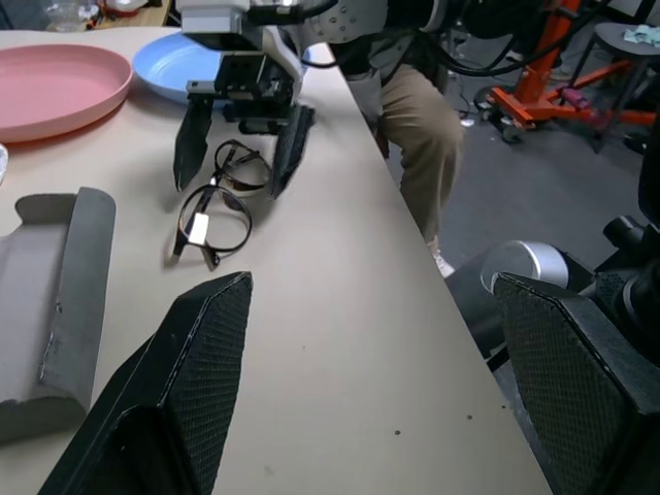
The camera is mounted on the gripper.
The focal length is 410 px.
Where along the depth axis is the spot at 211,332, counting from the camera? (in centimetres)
About 7.6 cm from the camera.
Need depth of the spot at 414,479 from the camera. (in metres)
Roughly 0.174 m from the viewpoint.
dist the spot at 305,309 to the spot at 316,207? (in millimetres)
Estimated: 94 mm.
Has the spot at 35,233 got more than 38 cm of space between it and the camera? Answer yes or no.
No.
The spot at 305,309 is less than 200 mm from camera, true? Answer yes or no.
No.
